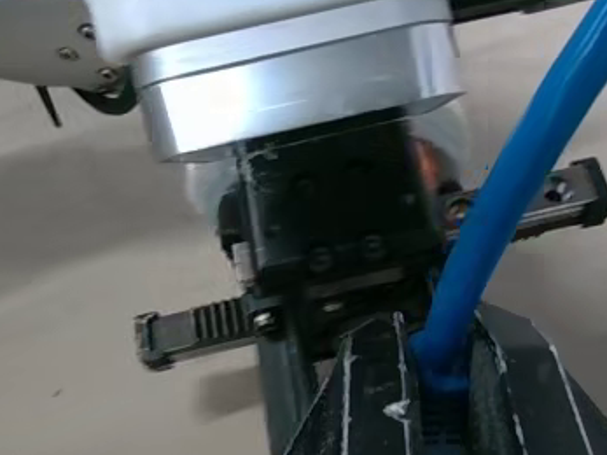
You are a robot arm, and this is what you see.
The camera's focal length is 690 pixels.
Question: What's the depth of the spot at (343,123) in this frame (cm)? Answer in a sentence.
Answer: The range from the camera to the spot at (343,123) is 11.9 centimeters.

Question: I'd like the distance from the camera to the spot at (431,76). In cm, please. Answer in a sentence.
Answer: The camera is separated from the spot at (431,76) by 9.7 centimeters.

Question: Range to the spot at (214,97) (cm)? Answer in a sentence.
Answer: Relative to the camera, the spot at (214,97) sits at a depth of 9.8 centimeters.

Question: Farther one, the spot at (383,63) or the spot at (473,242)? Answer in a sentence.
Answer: In this photo, of the spot at (383,63) and the spot at (473,242), the more distant one is the spot at (383,63).

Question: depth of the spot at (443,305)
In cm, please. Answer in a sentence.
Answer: The depth of the spot at (443,305) is 7.8 centimeters.

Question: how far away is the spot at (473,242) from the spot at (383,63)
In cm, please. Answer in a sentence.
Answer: A string stretched from the spot at (383,63) to the spot at (473,242) would measure 3.4 centimeters.

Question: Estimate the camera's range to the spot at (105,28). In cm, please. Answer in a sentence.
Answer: The scene depth at the spot at (105,28) is 9.7 centimeters.

